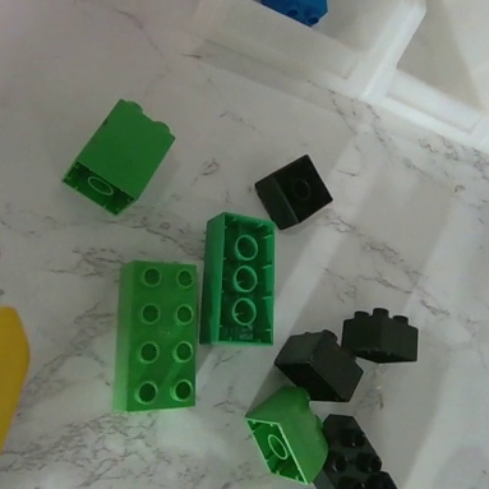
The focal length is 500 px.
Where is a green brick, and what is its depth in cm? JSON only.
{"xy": [155, 358], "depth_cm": 21.3}
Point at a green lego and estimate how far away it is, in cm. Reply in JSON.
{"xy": [112, 170], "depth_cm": 21.9}
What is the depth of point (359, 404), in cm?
29.0
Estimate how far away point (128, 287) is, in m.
0.223
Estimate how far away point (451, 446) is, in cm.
31.9
